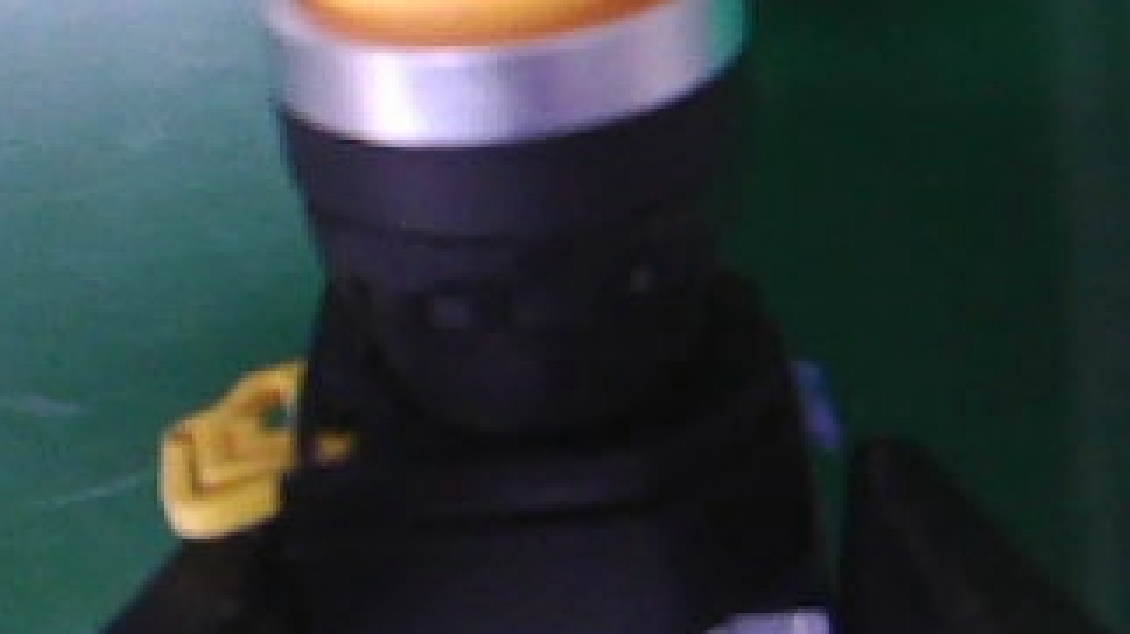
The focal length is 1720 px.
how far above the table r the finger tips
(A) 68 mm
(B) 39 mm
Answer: (A) 68 mm
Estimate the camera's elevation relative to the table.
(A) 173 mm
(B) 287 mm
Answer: (A) 173 mm
